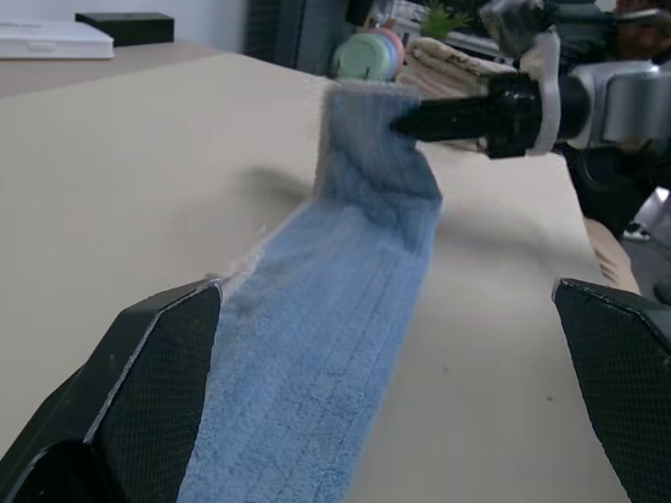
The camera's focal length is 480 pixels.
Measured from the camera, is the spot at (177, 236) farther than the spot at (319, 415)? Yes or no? Yes.
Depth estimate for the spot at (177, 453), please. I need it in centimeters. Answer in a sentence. It's roughly 7.7 cm from the lens.
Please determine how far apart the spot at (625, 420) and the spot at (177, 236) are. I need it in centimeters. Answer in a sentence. They're about 28.5 cm apart.
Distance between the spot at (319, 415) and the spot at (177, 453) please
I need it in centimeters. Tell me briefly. Somewhere around 14.2 cm.
